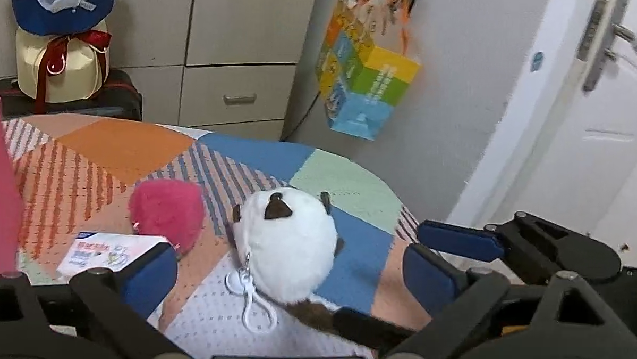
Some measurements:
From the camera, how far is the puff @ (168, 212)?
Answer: ~0.280 meters.
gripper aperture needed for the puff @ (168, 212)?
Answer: ~0.061 meters.
